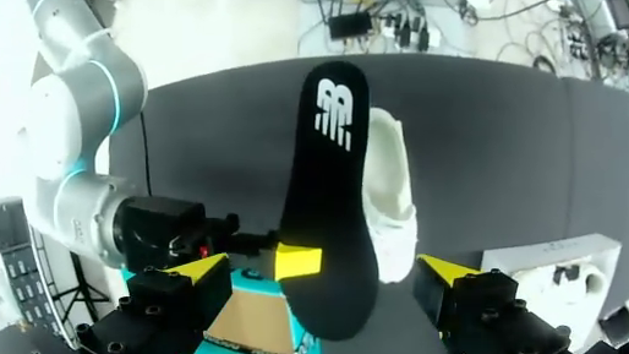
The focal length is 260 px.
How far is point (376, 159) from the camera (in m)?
0.370
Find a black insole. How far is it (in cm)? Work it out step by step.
Position in the image: (331, 301)
Opposite edges: (285, 203), (361, 200)
Size in pixels = √((361 - 285)² + (203 - 200)²) = 76 px
Physical size ≈ 6.1 cm
Depth = focal length × physical size / size in pixels = 260 × 6.1 / 76 = 20.9 cm
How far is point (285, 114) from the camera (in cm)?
47.7
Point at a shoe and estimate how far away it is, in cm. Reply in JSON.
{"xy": [399, 256], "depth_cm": 37.1}
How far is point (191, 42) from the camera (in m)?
1.395
